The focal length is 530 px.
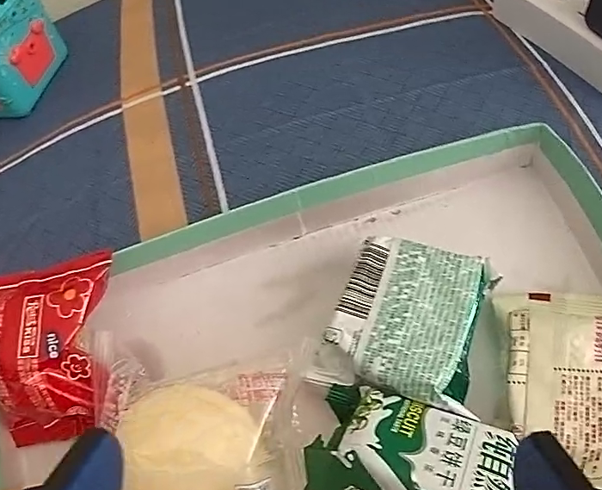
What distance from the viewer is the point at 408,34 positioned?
30.7cm

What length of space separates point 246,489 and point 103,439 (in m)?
0.08

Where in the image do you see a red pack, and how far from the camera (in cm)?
(42, 359), 18.8 cm

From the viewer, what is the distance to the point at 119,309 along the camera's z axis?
24.3 centimetres

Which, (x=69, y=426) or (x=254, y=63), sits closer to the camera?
(x=69, y=426)

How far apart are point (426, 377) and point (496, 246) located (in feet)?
0.28

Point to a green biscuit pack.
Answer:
(416, 475)

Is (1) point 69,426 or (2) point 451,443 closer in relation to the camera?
(2) point 451,443

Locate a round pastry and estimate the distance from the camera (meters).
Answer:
(188, 454), 0.166 meters

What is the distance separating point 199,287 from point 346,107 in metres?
0.12

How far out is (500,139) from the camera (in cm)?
23.0

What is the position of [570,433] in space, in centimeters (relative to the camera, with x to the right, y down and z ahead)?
(10.0, 6.9, 16.9)

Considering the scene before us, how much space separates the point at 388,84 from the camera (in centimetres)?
28.6

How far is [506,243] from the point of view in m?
0.23

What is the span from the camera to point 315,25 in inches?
12.59

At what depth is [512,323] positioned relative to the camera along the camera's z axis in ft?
0.64

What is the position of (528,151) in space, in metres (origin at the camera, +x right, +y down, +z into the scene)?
(0.110, -0.047, 0.239)

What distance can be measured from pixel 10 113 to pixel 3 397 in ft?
0.73

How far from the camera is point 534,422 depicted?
0.571ft

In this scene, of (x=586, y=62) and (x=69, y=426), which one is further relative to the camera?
(x=586, y=62)
